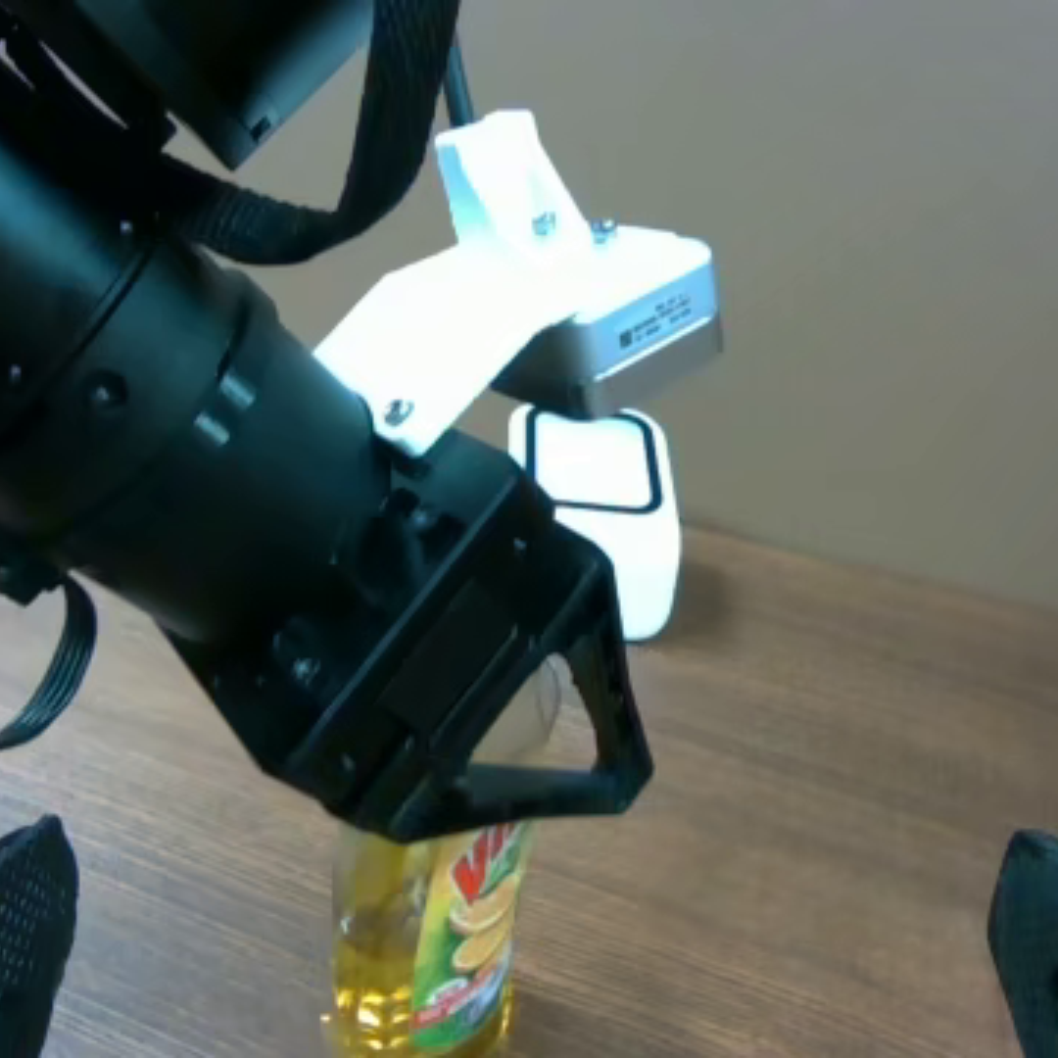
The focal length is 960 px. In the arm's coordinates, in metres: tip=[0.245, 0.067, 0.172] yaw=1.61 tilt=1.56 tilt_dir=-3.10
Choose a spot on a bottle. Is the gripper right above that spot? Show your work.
Bottle: at (430, 891)
Spot straight below the gripper: below the picture
Gap right in the picture ≈ -0.012 m
Gap up in the picture ≈ 0.095 m
Picture right, in the arm's axes = (cos(yaw), sin(yaw)) = (cos(1.61), sin(1.61)) = (-0.039, 0.999)
Picture up, in the arm's axes = (-sin(yaw), cos(yaw)) = (-0.999, -0.039)
Move = gap right × picture right + gap up × picture up = -0.012 × (-0.039, 0.999) + 0.095 × (-0.999, -0.039) = (-0.094, -0.016) m
Target = tip + move = (0.245, 0.067) + (-0.094, -0.016) = (0.151, 0.051) m
Length of the move = √((-0.094)² + (-0.016)²) = 0.095 m
Lined up (within 0.02 m)? 0.095 ≥ 0.02, so no
